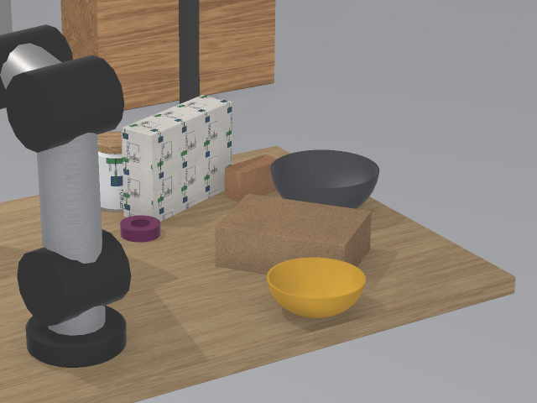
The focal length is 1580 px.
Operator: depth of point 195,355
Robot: Roughly 211 cm
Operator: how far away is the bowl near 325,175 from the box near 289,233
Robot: Roughly 34 cm
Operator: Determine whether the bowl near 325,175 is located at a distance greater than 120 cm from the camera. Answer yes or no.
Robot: Yes
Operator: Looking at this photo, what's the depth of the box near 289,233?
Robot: Roughly 233 cm
